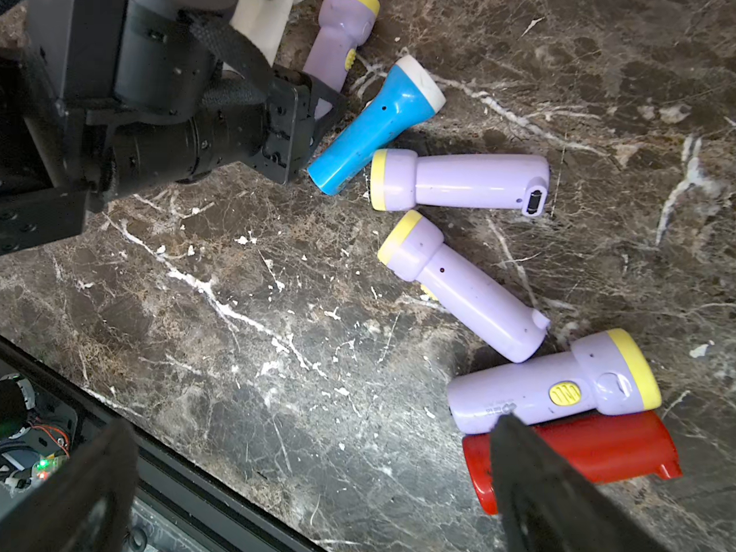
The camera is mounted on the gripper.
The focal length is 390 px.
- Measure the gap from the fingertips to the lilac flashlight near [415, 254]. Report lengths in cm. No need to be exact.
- 20 cm.
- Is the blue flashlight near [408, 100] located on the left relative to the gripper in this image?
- No.
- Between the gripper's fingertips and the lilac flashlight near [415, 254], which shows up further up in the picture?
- The lilac flashlight near [415, 254].
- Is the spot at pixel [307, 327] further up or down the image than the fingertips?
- Up.
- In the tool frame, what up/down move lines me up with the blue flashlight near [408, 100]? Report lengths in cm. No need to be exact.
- 3 cm up.
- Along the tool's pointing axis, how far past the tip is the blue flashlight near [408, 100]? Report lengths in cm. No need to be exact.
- 23 cm.
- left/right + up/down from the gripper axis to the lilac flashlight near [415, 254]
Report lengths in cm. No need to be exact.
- 7 cm right, then 6 cm down.
